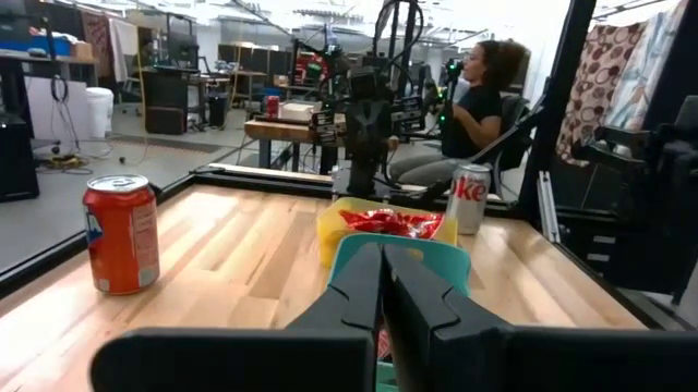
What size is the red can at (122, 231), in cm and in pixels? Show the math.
True size ≈ 13.0 cm
Endpoints: (116, 175), (129, 292)
Size in the image = sqrt((129 - 116)^2 + (292 - 175)^2) = 118 px
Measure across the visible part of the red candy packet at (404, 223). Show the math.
True size ≈ 14.0 cm
Endpoints: (344, 218), (439, 227)
Size in the image = sqrt((439 - 344)^2 + (227 - 218)^2) = 95 px
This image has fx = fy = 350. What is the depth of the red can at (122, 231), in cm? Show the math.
Distance from the camera = focal length * true size / size in the image = 350 * 13.0 / 118 = 38.6 cm
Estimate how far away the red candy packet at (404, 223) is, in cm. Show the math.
Distance from the camera = focal length * true size / size in the image = 350 * 14.0 / 95 = 51.6 cm
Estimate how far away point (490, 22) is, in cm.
417.7
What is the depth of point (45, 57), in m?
3.624
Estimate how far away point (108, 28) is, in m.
4.464
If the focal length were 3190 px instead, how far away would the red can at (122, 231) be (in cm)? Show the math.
Distance from the camera = focal length * true size / size in the image = 3190 * 13.0 / 118 = 351.4 cm
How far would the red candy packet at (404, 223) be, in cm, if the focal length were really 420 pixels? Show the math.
Distance from the camera = focal length * true size / size in the image = 420 * 14.0 / 95 = 61.9 cm
